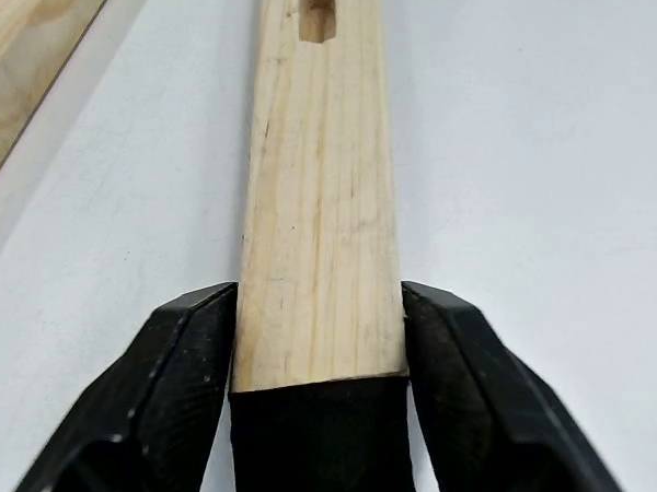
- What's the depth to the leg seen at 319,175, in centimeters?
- 9.5 cm.
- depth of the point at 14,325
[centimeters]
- 10.2 cm.
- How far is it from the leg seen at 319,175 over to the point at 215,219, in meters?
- 0.045 m.
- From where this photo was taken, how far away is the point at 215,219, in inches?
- 4.6 in.
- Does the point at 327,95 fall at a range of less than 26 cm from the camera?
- Yes.
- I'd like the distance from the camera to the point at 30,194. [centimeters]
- 12.0 cm.
